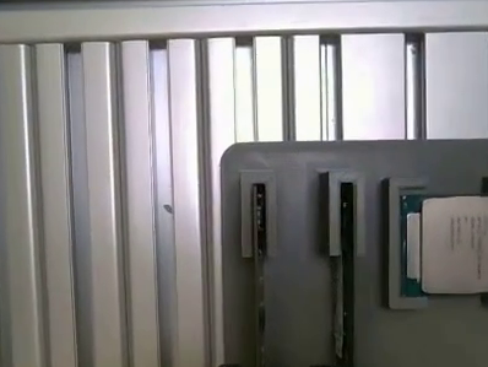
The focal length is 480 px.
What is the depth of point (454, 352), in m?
0.22
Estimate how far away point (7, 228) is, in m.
0.23
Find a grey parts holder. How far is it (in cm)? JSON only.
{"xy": [465, 357], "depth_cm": 22.4}
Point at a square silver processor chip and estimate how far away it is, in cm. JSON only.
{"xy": [462, 228], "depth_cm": 20.8}
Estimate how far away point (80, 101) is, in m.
0.23
